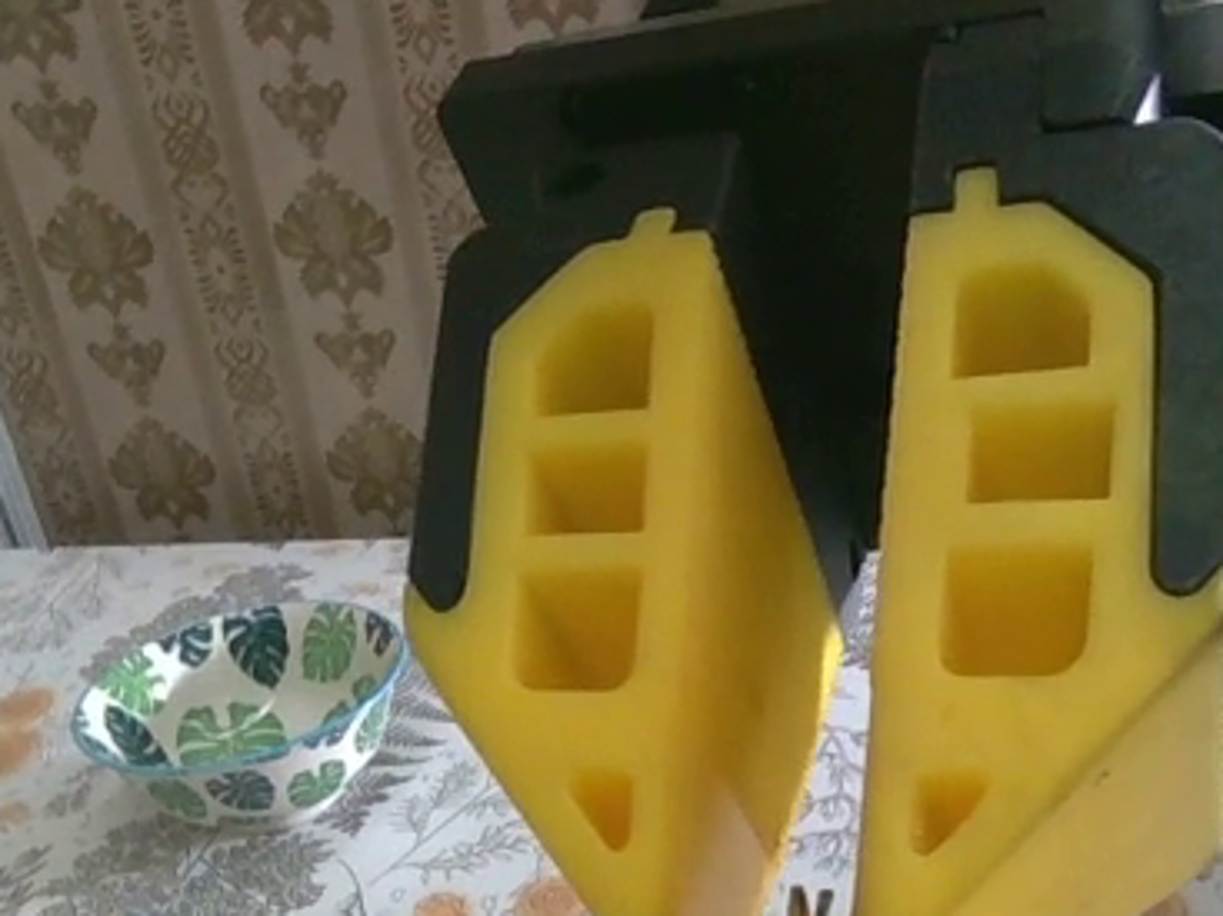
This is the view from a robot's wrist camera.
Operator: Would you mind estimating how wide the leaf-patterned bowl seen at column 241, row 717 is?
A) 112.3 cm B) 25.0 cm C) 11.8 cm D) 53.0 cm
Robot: C)
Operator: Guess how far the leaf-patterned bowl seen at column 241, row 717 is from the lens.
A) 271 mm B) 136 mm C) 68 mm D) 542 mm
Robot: D)
